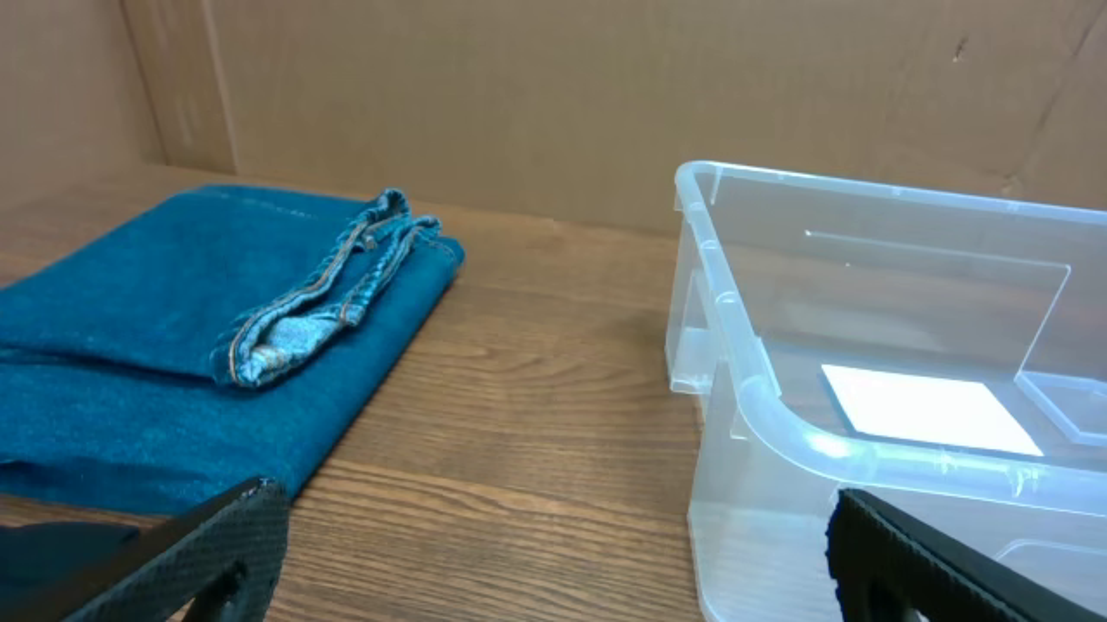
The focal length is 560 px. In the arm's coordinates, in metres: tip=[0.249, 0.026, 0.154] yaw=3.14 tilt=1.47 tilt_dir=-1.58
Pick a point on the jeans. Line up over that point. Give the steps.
Jeans: pixel (201, 346)
Where the gripper would land: below the picture
Error right in the picture: about -0.174 m
Error up in the picture: about 0.174 m
Picture right, in the arm's axes = (cos(yaw), sin(yaw)) = (cos(3.14), sin(3.14)) = (-1.000, 0.002)
Picture up, in the arm's axes = (-sin(yaw), cos(yaw)) = (-0.002, -1.000)
Move = error right * picture right + error up * picture up = -0.174 * (-1.000, 0.002) + 0.174 * (-0.002, -1.000) = (0.174, -0.174) m
New position = tip + move = (0.249, 0.026) + (0.174, -0.174) = (0.423, -0.148) m
Length of the move = sqrt(0.174^2 + (-0.174)^2) = 0.246 m
Lined up already (within 0.02 m)? 0.246 >= 0.02, so no
